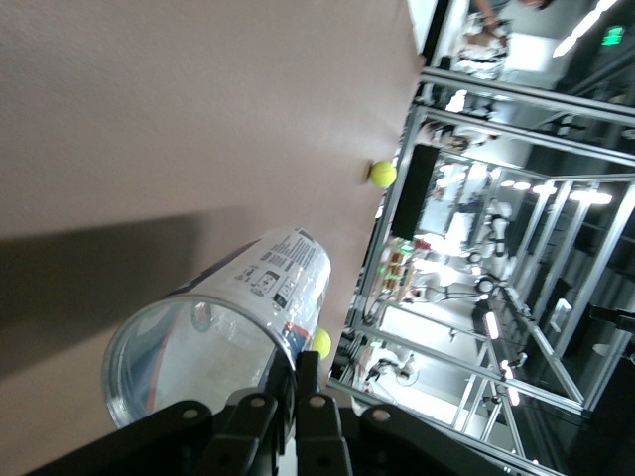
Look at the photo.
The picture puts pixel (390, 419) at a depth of 4.3 inches.
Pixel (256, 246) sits 9.6 inches from the camera.
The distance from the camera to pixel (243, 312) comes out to 6.4 inches.
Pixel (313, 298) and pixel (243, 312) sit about 2.8 inches from each other.
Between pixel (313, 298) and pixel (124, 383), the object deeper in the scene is pixel (313, 298).
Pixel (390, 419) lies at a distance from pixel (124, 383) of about 4.9 inches.
